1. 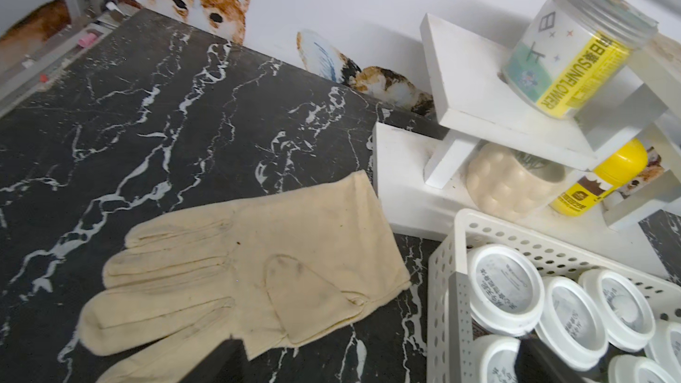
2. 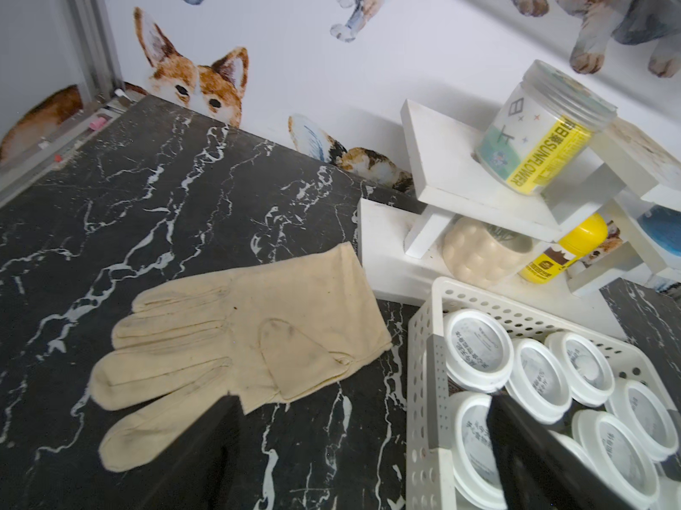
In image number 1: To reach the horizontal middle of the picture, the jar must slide left.
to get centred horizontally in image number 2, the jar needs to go left.
